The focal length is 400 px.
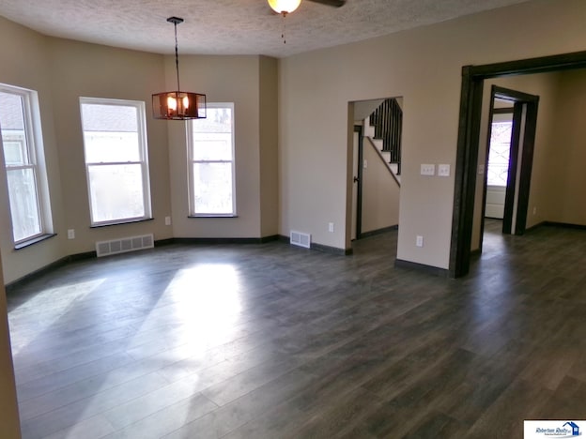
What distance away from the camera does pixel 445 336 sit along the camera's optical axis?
3183 millimetres

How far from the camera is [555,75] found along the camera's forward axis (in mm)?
6886

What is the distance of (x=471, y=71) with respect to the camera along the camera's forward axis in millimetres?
4086

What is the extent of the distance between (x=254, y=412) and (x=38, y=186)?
13.3ft

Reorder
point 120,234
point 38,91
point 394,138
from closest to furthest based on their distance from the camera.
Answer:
1. point 38,91
2. point 120,234
3. point 394,138

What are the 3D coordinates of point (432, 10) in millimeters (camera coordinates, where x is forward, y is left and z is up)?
(3877, -1366, 2046)

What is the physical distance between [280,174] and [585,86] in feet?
18.1

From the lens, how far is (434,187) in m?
4.55

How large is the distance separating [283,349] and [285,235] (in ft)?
11.4

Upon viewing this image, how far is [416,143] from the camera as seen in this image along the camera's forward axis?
4637 millimetres

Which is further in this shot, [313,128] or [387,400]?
[313,128]

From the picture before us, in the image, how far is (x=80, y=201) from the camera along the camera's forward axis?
527cm

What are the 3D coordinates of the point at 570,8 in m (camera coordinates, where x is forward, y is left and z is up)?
(3.40, -2.39, 1.81)

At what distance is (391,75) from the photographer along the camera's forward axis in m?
4.75

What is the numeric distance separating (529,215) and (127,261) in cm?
658

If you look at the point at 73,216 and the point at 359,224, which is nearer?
the point at 73,216

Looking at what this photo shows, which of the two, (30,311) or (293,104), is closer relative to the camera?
(30,311)

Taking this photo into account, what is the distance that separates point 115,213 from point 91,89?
169cm

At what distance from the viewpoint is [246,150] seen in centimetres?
600

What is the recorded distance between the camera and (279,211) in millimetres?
6402

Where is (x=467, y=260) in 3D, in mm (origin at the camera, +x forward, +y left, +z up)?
(4656, -2049, -480)

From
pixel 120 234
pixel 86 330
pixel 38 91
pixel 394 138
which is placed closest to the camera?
pixel 86 330

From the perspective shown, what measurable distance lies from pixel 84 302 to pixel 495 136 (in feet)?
25.9
